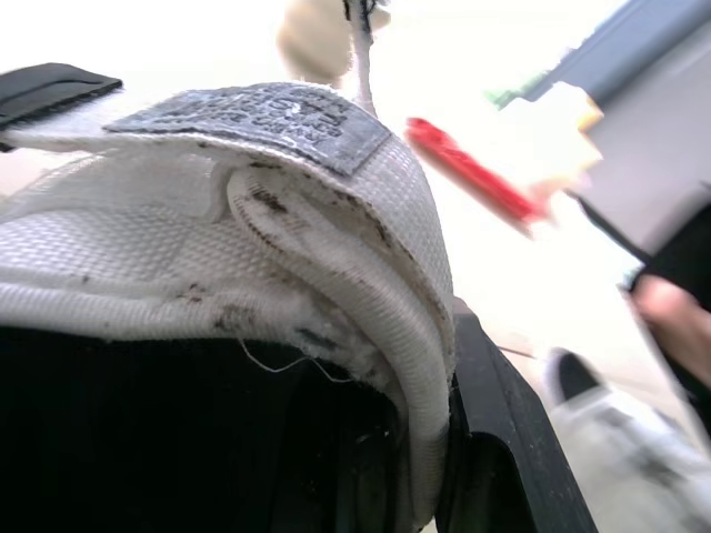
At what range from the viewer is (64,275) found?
54 mm

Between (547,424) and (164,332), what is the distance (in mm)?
53

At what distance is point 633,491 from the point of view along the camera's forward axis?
235mm

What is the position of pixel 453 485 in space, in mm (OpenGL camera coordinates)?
(14, -31, -61)

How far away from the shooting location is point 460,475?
60 millimetres

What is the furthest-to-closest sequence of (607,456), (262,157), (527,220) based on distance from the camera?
(527,220), (607,456), (262,157)

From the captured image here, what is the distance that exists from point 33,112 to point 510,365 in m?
0.084

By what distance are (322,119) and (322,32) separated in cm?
29.2

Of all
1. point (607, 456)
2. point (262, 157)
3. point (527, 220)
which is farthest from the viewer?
point (527, 220)

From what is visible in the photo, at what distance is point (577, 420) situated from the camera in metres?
0.261

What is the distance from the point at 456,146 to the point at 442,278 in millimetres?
384

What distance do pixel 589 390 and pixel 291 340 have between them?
293 mm

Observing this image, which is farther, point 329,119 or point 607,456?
point 607,456

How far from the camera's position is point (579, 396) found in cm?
27.6

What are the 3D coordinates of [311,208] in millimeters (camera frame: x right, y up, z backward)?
(-6, 7, -54)

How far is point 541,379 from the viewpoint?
0.969 ft

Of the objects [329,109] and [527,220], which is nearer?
[329,109]

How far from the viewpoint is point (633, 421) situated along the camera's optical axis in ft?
0.841

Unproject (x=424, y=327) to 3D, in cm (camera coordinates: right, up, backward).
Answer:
(0.9, -0.8, -5.8)

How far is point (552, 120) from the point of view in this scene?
54.0 cm

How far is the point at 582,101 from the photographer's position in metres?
0.536

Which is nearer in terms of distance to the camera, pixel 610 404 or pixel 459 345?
pixel 459 345

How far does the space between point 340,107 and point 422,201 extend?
0.72 inches
